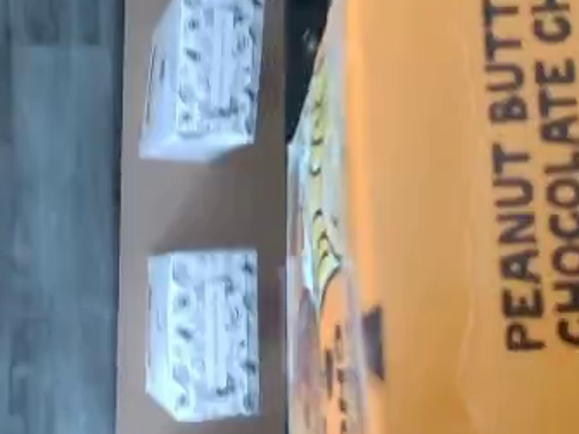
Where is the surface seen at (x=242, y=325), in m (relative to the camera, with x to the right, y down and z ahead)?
(-0.035, 0.080, 0.775)

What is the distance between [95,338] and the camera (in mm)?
994

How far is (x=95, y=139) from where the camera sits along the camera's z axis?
100.4 cm

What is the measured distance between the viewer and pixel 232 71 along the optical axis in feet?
2.543

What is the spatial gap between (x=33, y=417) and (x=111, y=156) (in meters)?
0.254

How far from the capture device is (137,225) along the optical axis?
942 mm

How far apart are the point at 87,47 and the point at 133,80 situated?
9.1 centimetres

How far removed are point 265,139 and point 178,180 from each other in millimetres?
90

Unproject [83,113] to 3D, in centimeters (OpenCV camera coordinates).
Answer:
(-20.0, -10.0, 100.3)

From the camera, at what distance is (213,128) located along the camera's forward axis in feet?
2.540

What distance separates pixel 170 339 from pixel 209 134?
6.08 inches

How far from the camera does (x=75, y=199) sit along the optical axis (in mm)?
996

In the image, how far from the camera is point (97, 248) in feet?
3.279

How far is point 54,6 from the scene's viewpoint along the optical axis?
3.286ft

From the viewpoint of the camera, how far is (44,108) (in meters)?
0.994

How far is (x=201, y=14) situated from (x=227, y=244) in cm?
25.4

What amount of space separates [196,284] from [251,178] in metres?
0.216

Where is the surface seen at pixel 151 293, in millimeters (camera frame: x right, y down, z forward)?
(-120, 66, 903)

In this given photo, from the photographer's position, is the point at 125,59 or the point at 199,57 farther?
the point at 125,59

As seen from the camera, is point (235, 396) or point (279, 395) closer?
point (235, 396)
